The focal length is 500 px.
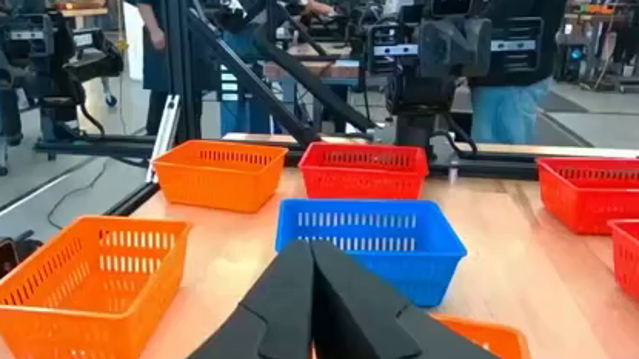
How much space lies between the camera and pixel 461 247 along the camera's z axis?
0.417 m

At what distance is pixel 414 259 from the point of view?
40.5cm

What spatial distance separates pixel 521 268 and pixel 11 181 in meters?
3.340

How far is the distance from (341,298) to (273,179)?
0.567 m

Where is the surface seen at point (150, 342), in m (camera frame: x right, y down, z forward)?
(-0.131, 0.126, 0.369)

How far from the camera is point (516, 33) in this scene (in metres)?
0.604

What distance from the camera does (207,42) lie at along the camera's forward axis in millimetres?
749

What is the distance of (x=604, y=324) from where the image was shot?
0.419 m

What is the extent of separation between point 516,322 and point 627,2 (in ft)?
18.297

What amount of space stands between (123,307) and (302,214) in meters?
0.192

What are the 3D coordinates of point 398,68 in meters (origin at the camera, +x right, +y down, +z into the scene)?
(0.096, -0.139, 0.632)

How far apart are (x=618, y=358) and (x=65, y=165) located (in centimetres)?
357.7

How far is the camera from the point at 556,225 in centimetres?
59.7

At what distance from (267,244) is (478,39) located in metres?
0.313

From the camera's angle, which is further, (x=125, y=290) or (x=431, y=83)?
(x=431, y=83)

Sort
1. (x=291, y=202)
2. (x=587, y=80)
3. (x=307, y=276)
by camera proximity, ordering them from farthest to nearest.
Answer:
1. (x=587, y=80)
2. (x=291, y=202)
3. (x=307, y=276)

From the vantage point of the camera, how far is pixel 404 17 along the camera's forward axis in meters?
0.612

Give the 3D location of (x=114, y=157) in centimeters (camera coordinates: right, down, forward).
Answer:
(-35.9, -3.8, 83.0)

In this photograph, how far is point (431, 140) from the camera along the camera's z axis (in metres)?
0.794

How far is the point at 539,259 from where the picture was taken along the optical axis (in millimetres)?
517

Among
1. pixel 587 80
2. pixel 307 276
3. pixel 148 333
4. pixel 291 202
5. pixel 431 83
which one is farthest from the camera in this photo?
pixel 587 80
